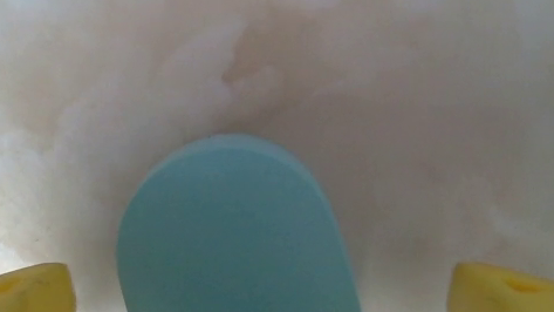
1. Tell me how to nudge the arm so it's aiming right at the blue charging case near <241, 271>. I need it in centimeters.
left: 0.4 and up: 1.2
